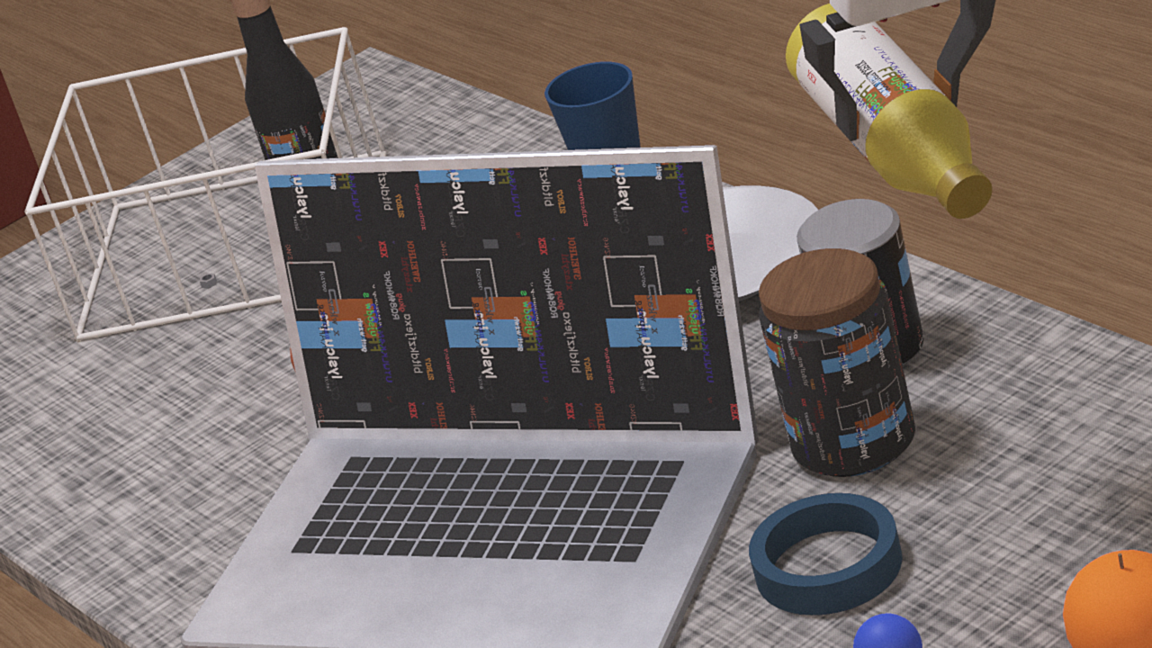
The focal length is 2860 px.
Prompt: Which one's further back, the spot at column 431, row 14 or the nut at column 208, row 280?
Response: the spot at column 431, row 14

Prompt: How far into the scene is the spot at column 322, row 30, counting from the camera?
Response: 448 cm

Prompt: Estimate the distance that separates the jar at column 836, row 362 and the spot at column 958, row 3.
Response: 223 cm

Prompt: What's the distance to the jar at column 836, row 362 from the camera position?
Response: 191 cm

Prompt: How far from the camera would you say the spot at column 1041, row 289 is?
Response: 340 cm

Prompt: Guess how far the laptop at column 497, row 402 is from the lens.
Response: 207 cm

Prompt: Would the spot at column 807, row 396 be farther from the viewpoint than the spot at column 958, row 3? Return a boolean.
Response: false

